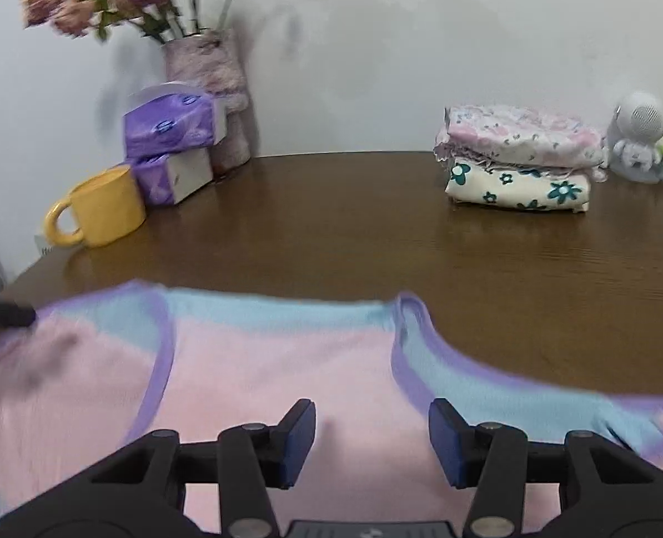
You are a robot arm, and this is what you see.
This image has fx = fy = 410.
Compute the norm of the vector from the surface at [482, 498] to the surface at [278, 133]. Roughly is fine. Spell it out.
Seven hundred twenty-three millimetres
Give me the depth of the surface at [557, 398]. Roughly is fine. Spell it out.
One hundred eighty-six millimetres
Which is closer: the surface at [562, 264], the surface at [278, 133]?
The surface at [562, 264]
